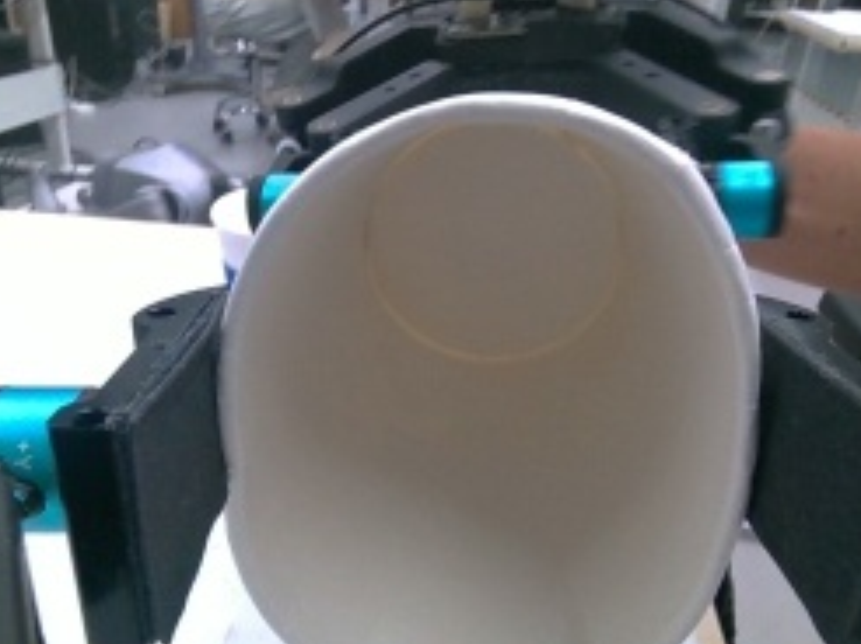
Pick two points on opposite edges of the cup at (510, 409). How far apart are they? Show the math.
True size ≈ 6.3 cm
Endpoints: (222, 409), (754, 409)
Size in the image = 754 − 222 = 532 px
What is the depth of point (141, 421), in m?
0.07
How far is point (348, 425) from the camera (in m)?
0.12
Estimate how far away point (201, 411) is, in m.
0.09
